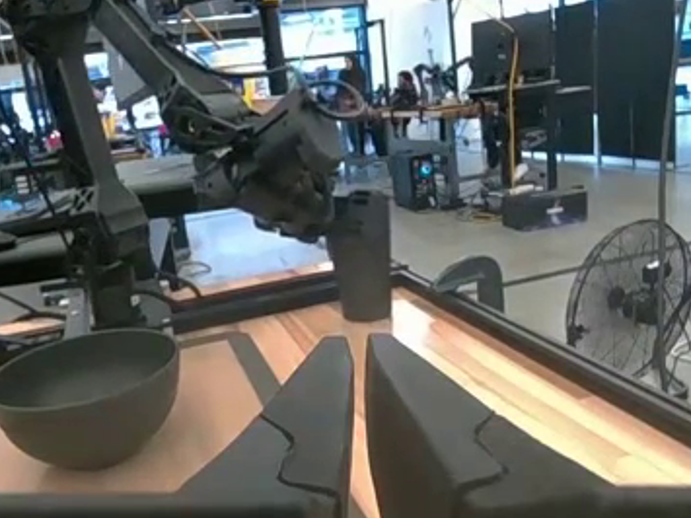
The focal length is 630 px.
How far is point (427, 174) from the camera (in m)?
5.206
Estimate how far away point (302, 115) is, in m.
0.558
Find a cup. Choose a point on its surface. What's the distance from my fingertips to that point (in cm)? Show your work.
Where the fingertips would meet: pixel (361, 360), depth ≈ 10.9 cm
Cup: pixel (363, 254), depth ≈ 65.7 cm
Forward = object depth - fingertip depth = 65.7 - 10.9 = 54.8 cm
Right of the fingertips ≈ 5.5 cm
Down from the fingertips ≈ -1.7 cm
Straight-line distance = sqrt(forward^2 + right^2 + down^2) = sqrt(54.8^2 + 5.5^2 + (-1.7)^2) = 55.1 cm
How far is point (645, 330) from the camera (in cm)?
202.2
